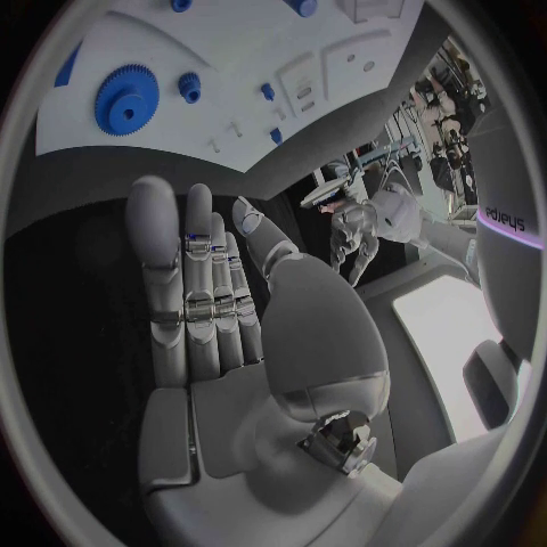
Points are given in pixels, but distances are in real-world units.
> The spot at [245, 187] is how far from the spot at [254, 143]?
21.1 centimetres
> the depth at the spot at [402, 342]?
140.4 centimetres
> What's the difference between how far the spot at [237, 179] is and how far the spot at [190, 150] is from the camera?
19.3 centimetres
